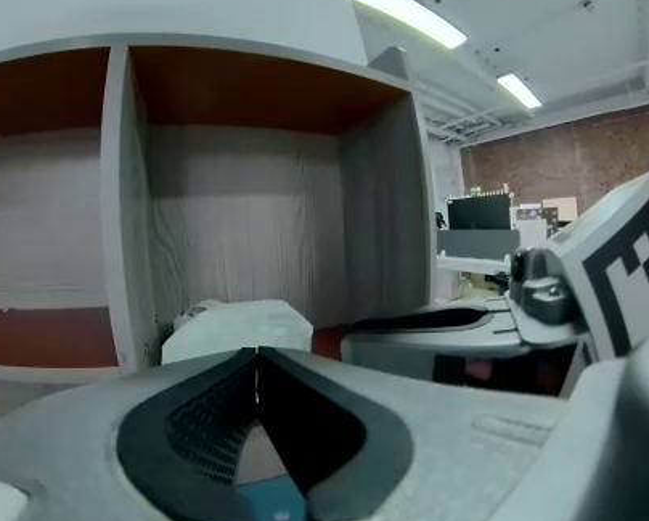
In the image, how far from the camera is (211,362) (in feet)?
0.302

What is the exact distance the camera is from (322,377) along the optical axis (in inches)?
3.44

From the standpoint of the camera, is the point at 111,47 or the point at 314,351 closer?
the point at 111,47

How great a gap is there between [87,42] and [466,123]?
5.408 meters

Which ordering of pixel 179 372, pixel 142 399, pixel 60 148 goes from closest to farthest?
pixel 142 399 → pixel 179 372 → pixel 60 148

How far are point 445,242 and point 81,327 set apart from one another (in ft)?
8.517

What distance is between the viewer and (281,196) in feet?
0.926

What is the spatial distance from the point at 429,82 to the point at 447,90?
40.3 centimetres

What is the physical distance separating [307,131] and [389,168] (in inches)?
4.65

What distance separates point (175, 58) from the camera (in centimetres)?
10.9

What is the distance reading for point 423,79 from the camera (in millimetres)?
2589

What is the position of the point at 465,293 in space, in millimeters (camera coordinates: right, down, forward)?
(1598, 391, 2716)

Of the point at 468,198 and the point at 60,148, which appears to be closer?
the point at 60,148

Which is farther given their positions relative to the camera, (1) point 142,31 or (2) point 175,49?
(1) point 142,31

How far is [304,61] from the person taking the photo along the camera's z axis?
0.478ft

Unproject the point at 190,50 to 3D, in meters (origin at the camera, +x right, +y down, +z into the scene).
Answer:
(-0.080, -0.137, 0.106)

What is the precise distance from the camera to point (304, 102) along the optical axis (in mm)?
209

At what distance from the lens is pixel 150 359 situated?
0.145m

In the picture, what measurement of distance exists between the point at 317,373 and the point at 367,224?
0.229 m

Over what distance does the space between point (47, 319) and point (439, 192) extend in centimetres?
518.0

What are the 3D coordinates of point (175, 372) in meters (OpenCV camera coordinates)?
(-0.054, 0.045, 0.079)

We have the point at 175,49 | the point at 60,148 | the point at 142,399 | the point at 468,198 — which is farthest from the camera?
the point at 468,198

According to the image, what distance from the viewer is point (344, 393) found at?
7.8cm
